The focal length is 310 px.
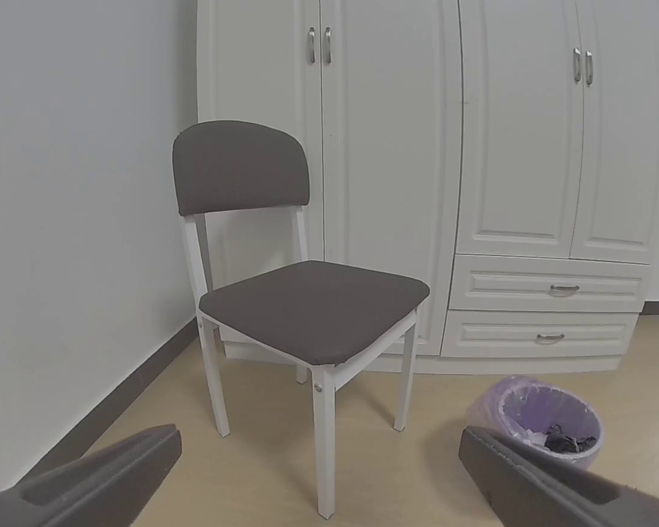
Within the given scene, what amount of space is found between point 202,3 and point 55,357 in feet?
3.705

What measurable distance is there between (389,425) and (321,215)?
0.649 meters

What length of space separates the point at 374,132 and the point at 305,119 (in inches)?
8.00

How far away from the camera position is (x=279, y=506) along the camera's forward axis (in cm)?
56.0

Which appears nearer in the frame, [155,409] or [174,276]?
[155,409]

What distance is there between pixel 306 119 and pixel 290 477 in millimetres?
955

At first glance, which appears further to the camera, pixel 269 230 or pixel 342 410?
pixel 269 230

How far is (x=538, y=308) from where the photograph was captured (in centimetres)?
91.0

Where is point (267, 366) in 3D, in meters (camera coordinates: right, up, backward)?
(-0.231, -0.384, -1.102)

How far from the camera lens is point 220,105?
872mm

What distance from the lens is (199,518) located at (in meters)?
0.507

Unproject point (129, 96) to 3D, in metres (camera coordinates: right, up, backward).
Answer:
(-0.638, 0.548, -0.819)

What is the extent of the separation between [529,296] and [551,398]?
0.410 meters

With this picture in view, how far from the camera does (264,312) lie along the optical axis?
53.1 centimetres

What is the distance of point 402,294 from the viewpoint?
2.008ft

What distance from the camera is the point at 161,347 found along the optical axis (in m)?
1.032

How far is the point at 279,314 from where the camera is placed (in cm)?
52.5

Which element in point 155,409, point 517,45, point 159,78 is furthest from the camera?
point 159,78

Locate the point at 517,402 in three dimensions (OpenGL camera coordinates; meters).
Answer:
(0.418, -0.302, -0.585)

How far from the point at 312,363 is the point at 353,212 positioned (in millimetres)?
586

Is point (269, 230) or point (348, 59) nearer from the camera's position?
point (348, 59)

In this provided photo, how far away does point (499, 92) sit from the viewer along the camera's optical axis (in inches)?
29.98

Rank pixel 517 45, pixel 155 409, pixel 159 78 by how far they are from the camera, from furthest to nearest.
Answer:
pixel 159 78 > pixel 155 409 > pixel 517 45
